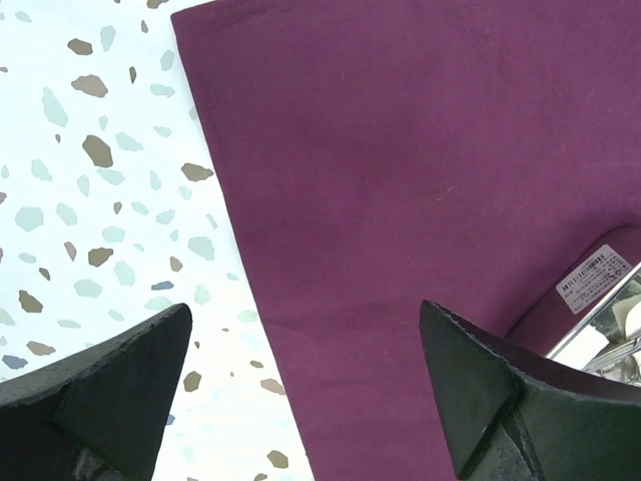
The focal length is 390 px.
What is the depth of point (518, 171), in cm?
23.1
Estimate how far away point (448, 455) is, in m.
0.307
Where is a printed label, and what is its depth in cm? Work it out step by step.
Pixel: (597, 275)
Opposite edges: (581, 263), (604, 292)
Span in pixels = sqrt((604 - 581)^2 + (292 - 263)^2) = 37 px
Physical span: about 2.2 cm
Distance from the camera = focal length * physical span / span in pixels = 390 * 2.2 / 37 = 23.2 cm
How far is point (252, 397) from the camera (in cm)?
29.5
